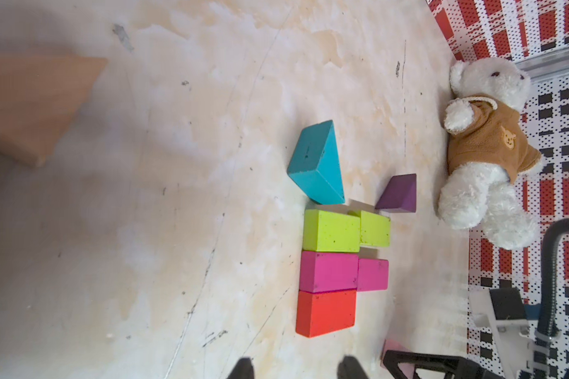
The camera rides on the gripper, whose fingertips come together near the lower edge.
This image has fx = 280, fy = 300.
the tan triangle from fingertips, gripper axes = 8.3cm to the left; 7.9cm up; 2.6cm forward
finger-to-red block located at (328,310) gap = 12.5cm
